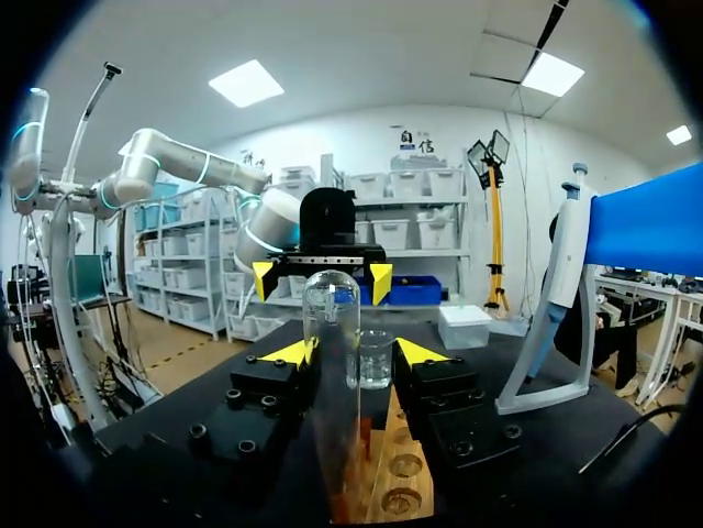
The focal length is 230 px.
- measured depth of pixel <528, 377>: 0.16 meters.
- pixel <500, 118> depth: 1.98 meters.
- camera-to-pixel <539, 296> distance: 1.92 meters.
